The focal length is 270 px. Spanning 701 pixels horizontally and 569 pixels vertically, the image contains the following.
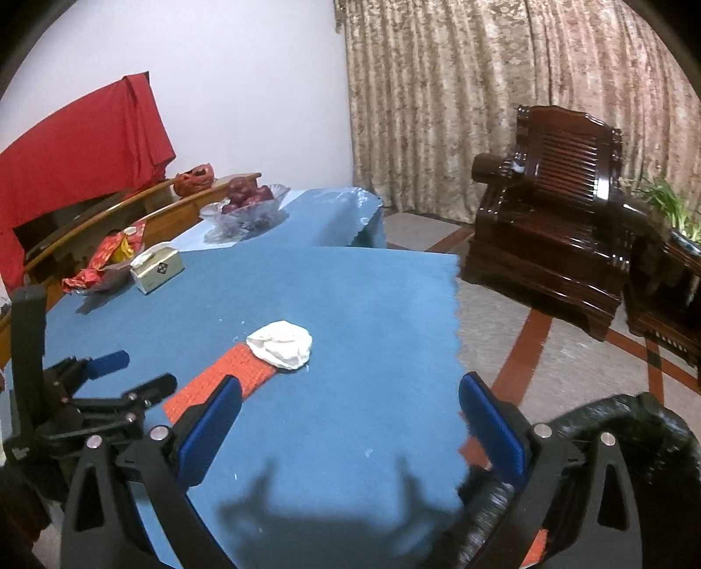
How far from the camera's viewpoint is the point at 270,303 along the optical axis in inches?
15.22

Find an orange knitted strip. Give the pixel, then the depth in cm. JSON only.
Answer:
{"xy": [234, 363], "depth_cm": 27.6}

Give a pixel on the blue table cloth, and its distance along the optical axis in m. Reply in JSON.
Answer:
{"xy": [351, 307], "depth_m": 0.363}

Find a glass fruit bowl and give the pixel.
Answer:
(246,210)

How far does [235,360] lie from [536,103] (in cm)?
200.3

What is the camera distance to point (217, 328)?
0.353m

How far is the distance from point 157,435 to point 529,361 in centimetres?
105.5

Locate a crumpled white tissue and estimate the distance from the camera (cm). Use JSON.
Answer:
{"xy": [281, 344], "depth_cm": 26.4}

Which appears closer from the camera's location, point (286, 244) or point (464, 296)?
point (286, 244)

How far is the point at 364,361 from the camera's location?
0.283m

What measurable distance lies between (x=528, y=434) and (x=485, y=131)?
82.50 inches

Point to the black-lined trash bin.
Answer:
(631,429)

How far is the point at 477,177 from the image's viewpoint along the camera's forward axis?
1.014m

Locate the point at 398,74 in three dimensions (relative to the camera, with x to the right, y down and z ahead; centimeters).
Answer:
(39.3, -182.6, 160.6)

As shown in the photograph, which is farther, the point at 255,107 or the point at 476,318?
the point at 255,107

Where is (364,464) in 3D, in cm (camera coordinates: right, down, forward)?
(1.1, 13.5, 18.8)

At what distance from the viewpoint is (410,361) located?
276mm

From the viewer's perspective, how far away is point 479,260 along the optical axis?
117.2cm

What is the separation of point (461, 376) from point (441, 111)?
210.4 centimetres

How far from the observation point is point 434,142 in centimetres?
178.5

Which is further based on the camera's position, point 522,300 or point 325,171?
point 325,171

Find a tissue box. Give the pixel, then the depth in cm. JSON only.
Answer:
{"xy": [158, 267], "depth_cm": 47.6}

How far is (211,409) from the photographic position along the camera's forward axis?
0.266ft
